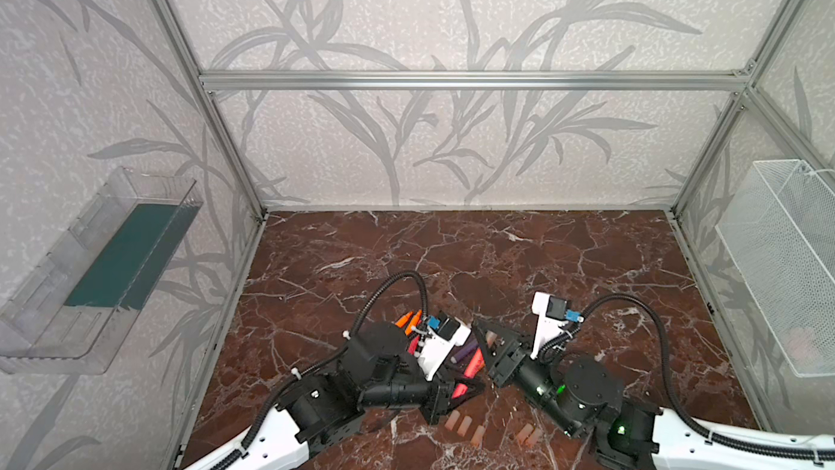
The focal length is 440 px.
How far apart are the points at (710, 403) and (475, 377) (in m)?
0.55
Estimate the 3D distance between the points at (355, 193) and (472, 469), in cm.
77.5
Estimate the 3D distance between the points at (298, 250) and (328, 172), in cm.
22.4
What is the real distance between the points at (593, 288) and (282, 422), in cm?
78.8
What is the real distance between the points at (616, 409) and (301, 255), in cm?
87.0
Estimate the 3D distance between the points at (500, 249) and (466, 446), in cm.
49.7
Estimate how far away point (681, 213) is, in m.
1.26
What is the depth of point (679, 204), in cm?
125.2
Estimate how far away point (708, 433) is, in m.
0.50
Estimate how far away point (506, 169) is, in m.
1.19
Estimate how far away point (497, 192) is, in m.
1.24
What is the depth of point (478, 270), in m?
1.10
